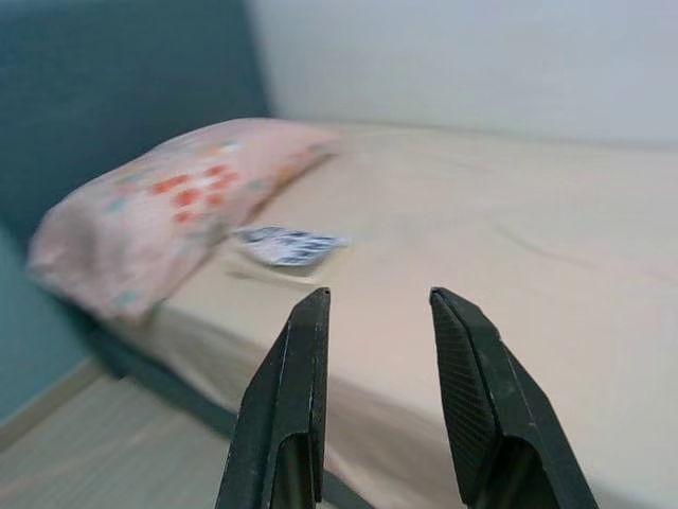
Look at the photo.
| camera depth of the spot at pixel (x=639, y=488) | 395 millimetres |
| the spot at pixel (x=553, y=180) depth | 867 millimetres |
| more remote of the spot at pixel (x=368, y=485) and the spot at pixel (x=193, y=278) | the spot at pixel (x=193, y=278) |
| the spot at pixel (x=125, y=311) camera depth | 718 millimetres |
| the spot at pixel (x=208, y=383) depth value | 770 millimetres |
| the spot at pixel (x=379, y=223) distance from lens | 820 millimetres |
